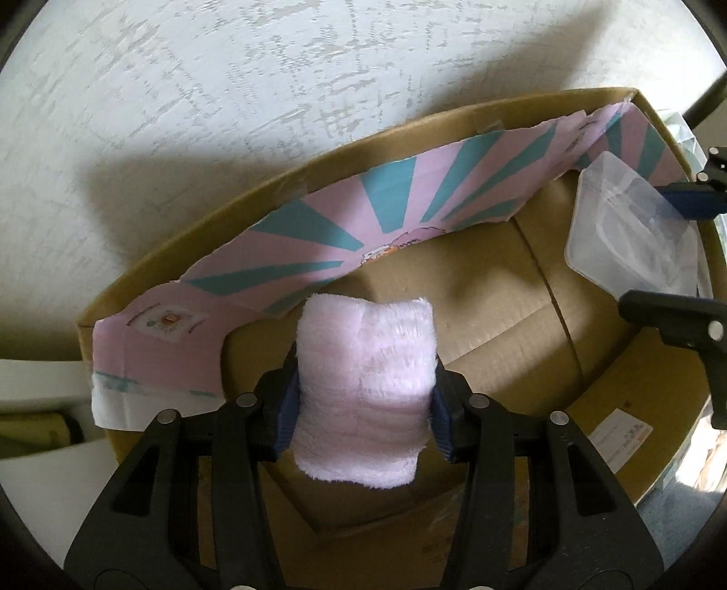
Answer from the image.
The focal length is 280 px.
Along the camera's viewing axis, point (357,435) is 90 mm out.
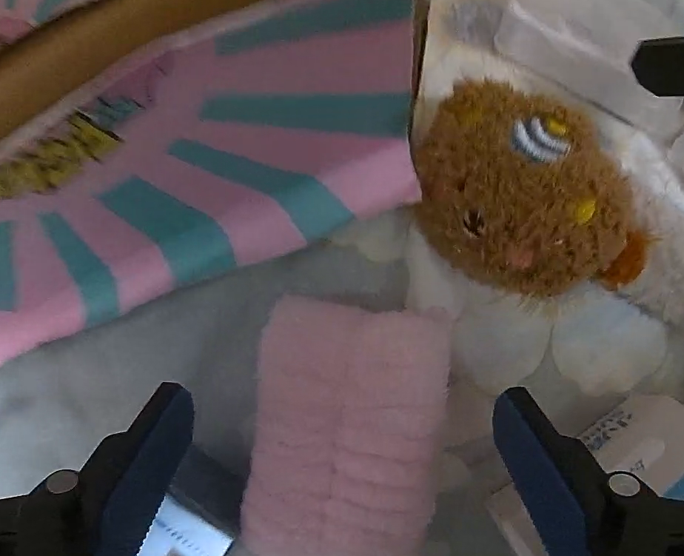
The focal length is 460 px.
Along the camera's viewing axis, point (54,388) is 149 mm out.
